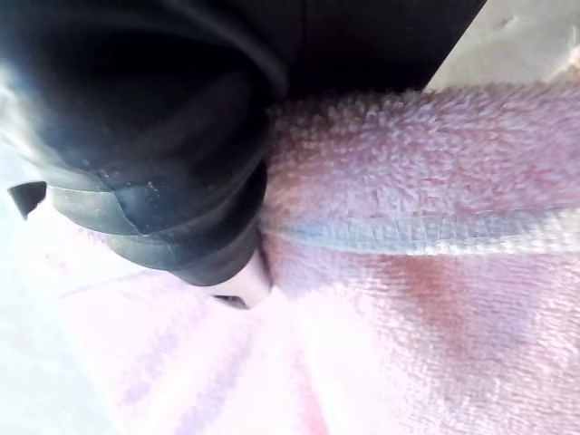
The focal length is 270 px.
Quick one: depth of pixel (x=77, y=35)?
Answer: 4.0 centimeters
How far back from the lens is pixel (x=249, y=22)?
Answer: 4.6 centimeters
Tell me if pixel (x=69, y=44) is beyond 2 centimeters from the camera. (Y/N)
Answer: Y
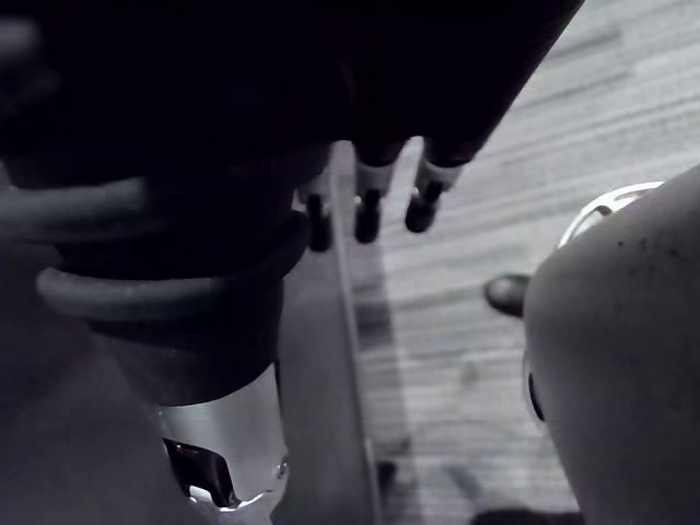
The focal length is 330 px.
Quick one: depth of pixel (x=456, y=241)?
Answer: 60.1 centimeters
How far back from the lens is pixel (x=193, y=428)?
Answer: 7.2 centimeters
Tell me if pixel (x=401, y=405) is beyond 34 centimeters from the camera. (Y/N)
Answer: Y
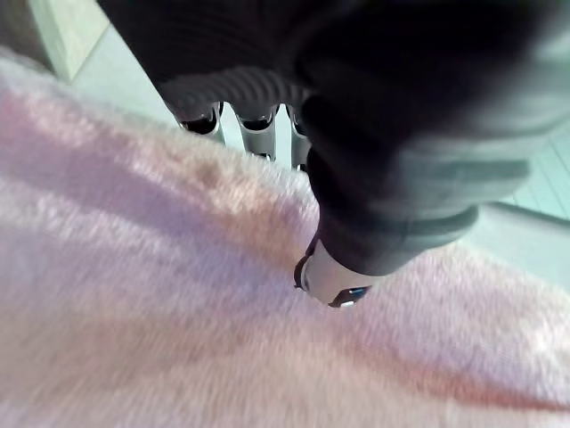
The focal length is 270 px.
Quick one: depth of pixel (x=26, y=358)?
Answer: 12.5 centimeters
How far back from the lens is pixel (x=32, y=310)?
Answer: 13.5 centimeters
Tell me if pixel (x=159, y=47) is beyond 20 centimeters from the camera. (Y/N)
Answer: N
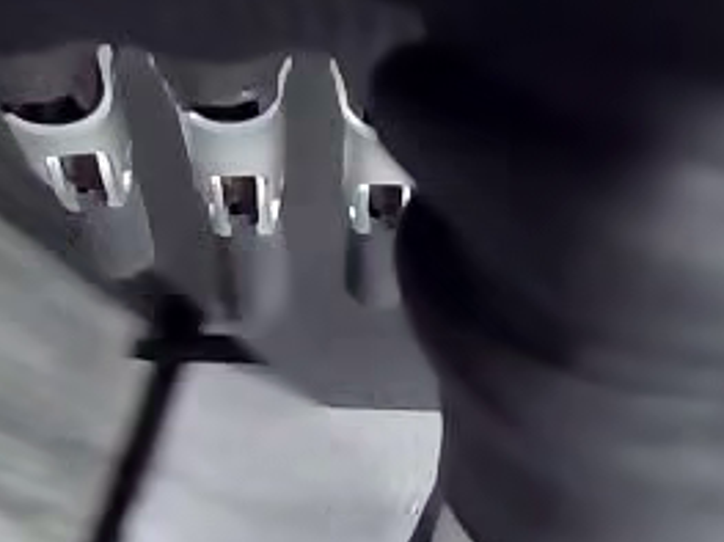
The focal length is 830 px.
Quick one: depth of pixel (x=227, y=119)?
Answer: 15.8 centimeters
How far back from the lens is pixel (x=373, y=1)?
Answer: 7.3 centimeters
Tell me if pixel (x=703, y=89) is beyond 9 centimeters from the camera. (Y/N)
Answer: N
